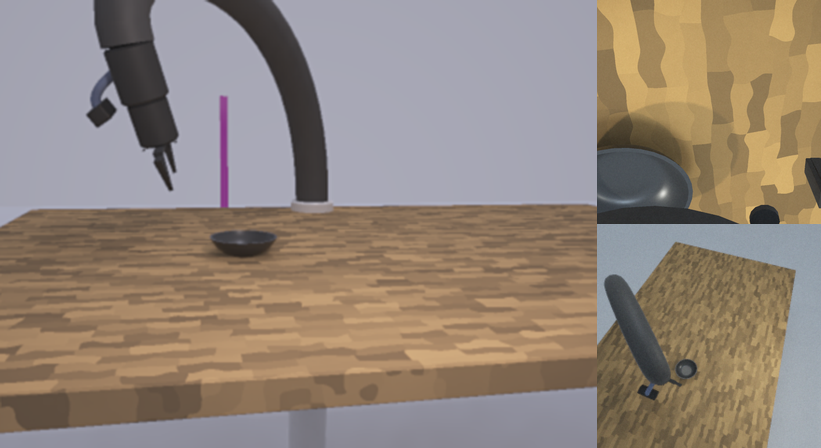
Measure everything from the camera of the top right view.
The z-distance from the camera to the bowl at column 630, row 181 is 25 centimeters.
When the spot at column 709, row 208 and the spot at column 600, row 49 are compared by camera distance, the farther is the spot at column 709, row 208.
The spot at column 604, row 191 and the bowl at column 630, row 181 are 2 centimeters apart.
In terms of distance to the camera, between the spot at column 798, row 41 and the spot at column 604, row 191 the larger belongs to the spot at column 604, row 191.
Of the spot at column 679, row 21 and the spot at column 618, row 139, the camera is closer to the spot at column 679, row 21.
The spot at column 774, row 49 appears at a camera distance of 20 centimeters.
